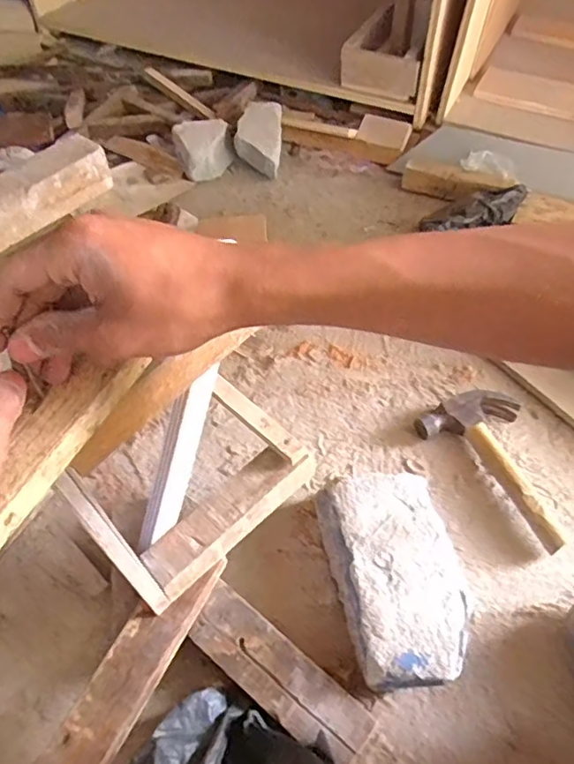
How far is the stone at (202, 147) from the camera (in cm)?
104.3
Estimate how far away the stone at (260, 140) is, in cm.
105.0
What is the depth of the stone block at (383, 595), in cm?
58.9
